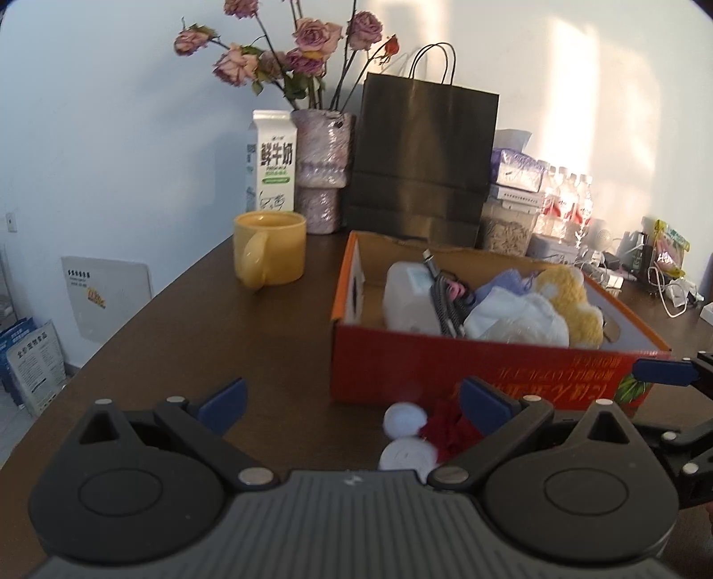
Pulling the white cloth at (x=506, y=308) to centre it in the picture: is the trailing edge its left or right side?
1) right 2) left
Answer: 1
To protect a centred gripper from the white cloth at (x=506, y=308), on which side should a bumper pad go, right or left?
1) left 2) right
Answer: 2
